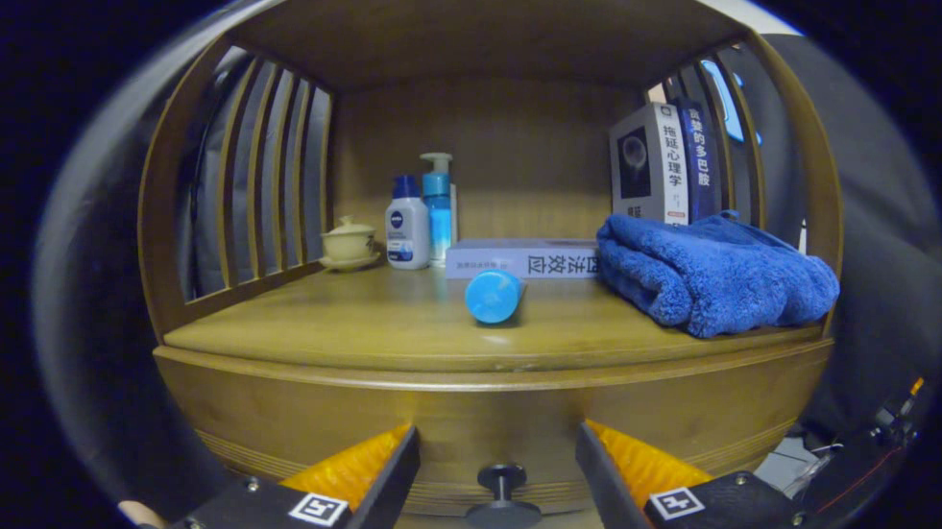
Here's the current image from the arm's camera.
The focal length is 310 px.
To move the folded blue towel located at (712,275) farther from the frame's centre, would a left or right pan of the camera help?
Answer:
Left
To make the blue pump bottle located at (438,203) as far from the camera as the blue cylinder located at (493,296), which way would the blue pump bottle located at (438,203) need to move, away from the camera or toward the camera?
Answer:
Toward the camera
